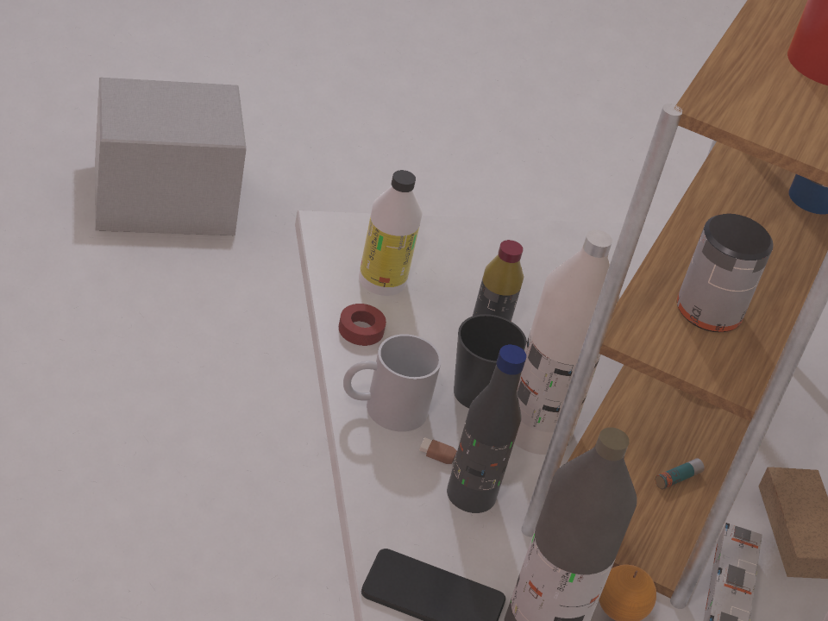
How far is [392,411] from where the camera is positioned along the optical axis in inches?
75.48

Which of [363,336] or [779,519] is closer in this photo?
[779,519]

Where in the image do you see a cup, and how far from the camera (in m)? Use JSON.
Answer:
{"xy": [484, 345], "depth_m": 2.002}

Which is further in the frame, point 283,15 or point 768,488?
point 283,15

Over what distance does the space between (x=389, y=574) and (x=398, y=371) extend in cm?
30.4

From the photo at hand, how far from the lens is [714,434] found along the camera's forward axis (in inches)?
79.19

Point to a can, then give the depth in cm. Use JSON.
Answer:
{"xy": [724, 272], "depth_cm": 164.0}

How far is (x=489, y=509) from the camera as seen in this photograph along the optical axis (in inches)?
73.56

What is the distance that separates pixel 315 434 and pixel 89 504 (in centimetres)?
44.3

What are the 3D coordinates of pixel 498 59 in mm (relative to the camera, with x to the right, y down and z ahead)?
(214, -633, 3999)

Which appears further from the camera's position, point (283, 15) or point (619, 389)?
point (283, 15)

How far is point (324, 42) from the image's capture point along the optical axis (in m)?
3.915

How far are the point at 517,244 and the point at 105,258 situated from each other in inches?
54.83

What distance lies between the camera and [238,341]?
307.7 cm

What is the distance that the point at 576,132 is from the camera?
381.5cm

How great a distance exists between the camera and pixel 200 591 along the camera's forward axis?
262.1 cm

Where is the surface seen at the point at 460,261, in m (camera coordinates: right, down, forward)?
(0.064, -0.068, 2.201)

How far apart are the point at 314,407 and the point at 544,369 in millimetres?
1171

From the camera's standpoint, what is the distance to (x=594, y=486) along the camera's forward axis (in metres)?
1.556
